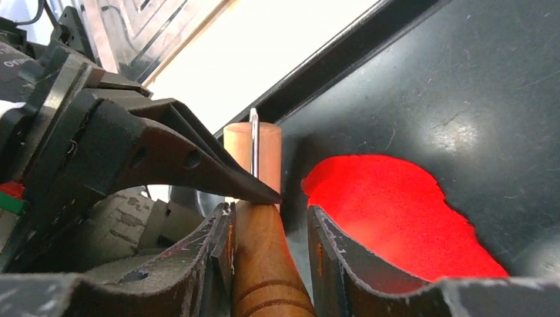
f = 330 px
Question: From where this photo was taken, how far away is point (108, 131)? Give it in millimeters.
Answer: It's about 94 millimeters away.

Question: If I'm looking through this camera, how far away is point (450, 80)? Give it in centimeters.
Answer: The camera is 19.8 centimeters from point (450, 80).

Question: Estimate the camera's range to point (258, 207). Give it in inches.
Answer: Point (258, 207) sits about 6.5 inches away.

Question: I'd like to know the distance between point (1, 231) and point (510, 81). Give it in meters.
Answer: Around 0.229 meters, point to point.

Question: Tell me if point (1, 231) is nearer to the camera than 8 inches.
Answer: Yep.

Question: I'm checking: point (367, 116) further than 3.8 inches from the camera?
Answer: Yep.

